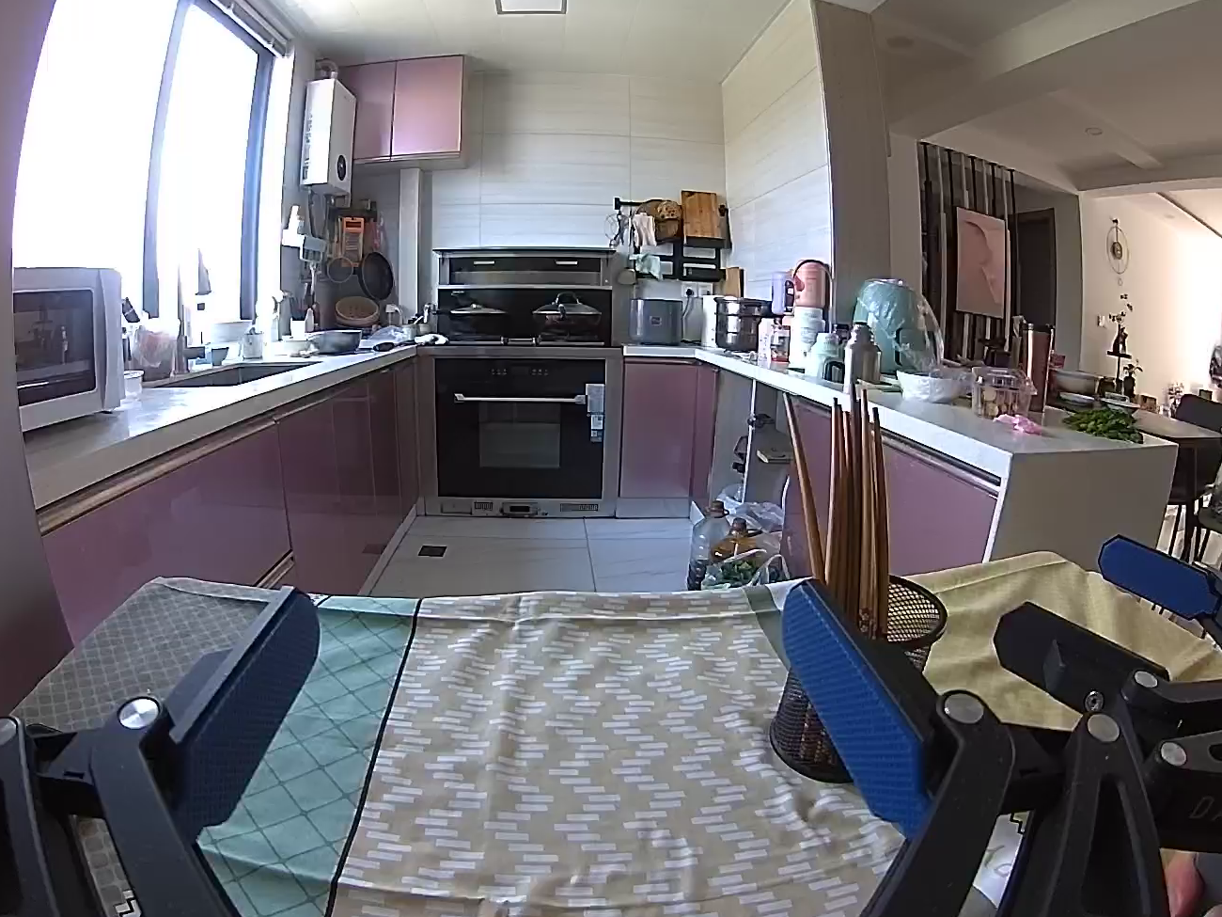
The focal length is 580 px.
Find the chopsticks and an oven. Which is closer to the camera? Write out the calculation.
Chopsticks: pixel (852, 503), depth ≈ 31.6 cm
Oven: pixel (523, 433), depth ≈ 261.6 cm
Comparison: 31.6 < 261.6
Answer: chopsticks
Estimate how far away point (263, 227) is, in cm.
221.5
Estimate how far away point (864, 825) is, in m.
0.212
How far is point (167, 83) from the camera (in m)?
1.381
